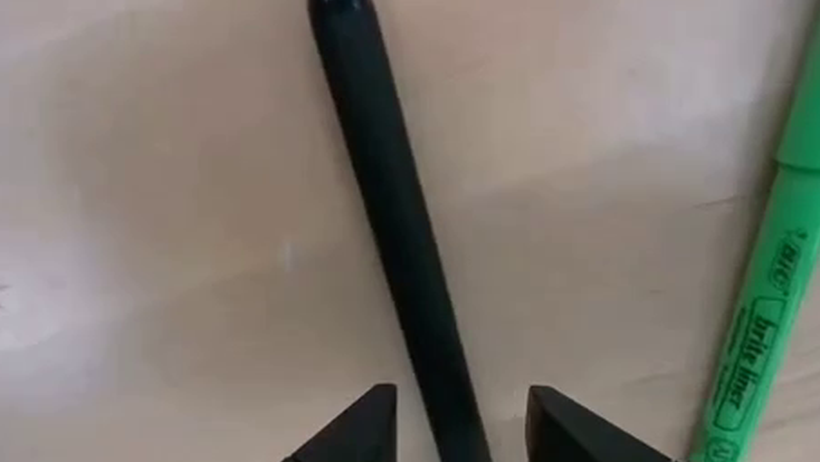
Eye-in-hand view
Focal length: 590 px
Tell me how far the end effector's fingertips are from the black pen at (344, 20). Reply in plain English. It's 70 mm.
